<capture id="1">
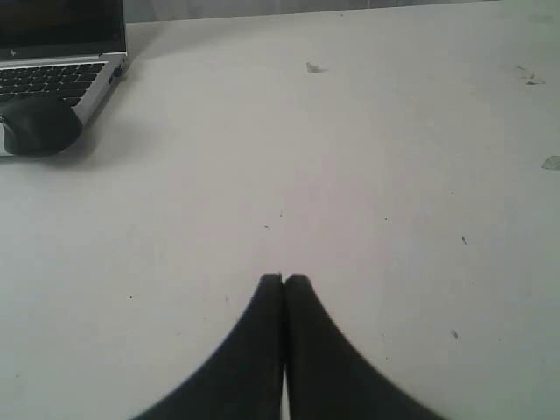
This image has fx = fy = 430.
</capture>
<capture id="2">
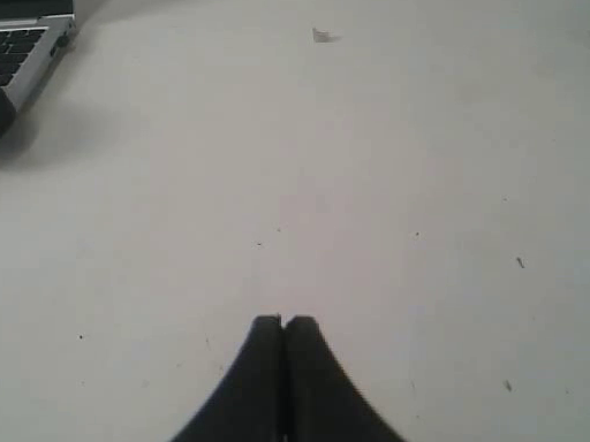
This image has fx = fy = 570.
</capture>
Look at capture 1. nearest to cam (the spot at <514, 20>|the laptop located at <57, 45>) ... the laptop located at <57, 45>
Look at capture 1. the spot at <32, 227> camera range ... 33.4 cm
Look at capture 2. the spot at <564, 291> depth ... 28.8 cm
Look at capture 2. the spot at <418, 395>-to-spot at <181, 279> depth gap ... 5.4 cm
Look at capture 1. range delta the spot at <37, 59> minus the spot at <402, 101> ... 7.4 cm
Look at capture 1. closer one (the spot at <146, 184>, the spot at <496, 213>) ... the spot at <496, 213>
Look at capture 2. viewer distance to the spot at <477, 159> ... 37.4 cm
